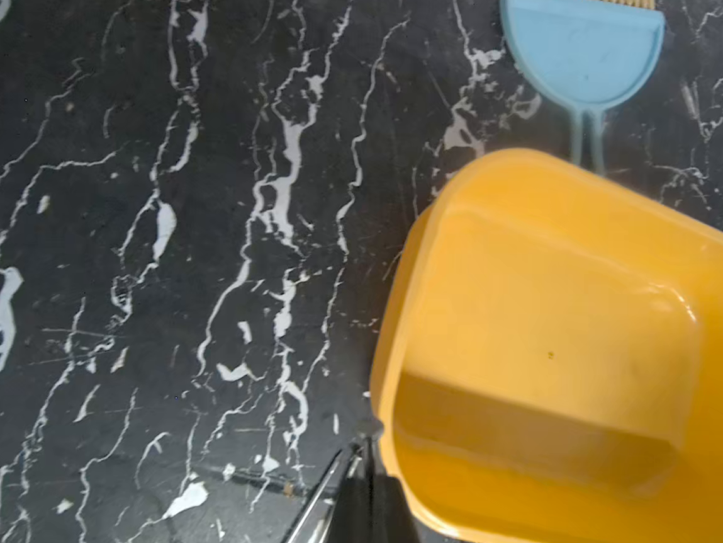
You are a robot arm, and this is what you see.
Query: what is distance of the spot at (x=453, y=264) to the camera
Result: approximately 9.6 inches
Query: What's the z-distance of the spot at (x=265, y=53) from the camera?
Result: approximately 8.8 inches
Query: depth of the spot at (x=487, y=322)
Result: approximately 9.7 inches
Query: camera to the spot at (x=194, y=331) distance pls
Result: approximately 8.5 inches
Query: If I'm looking through this camera, how far away is the spot at (x=677, y=489)?
Result: approximately 10.4 inches
